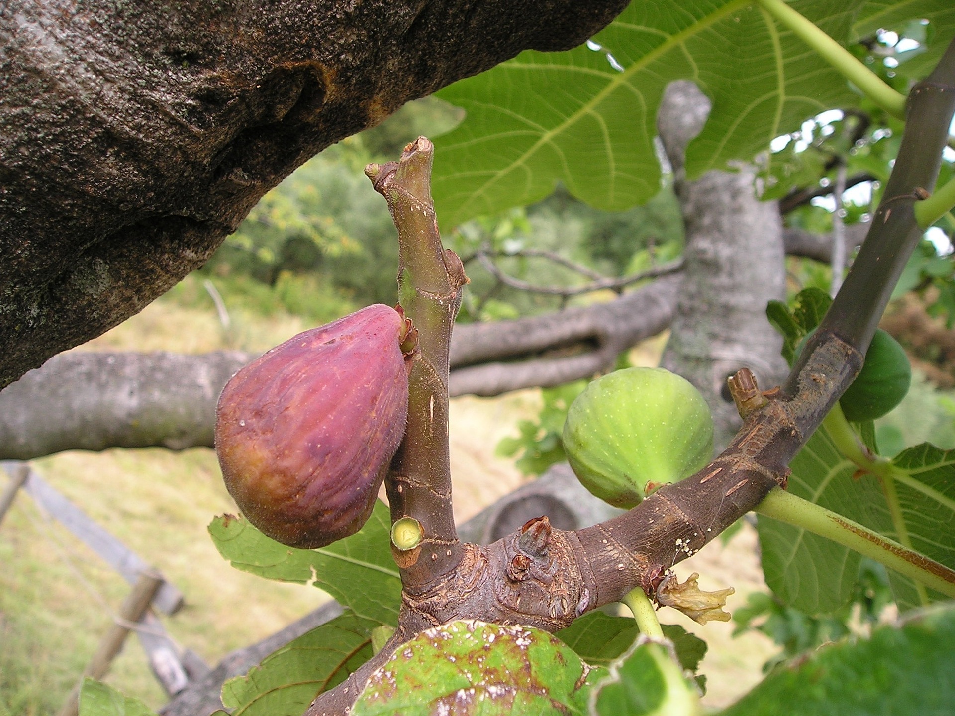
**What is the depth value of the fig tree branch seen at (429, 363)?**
Around 0.208 metres

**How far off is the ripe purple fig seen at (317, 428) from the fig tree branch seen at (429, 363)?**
Around 0.031 metres

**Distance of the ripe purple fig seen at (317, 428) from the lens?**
Around 0.190 metres

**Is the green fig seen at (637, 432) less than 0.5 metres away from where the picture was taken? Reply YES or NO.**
YES

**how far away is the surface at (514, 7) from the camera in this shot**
Around 0.224 metres

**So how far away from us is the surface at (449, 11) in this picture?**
Around 0.215 metres

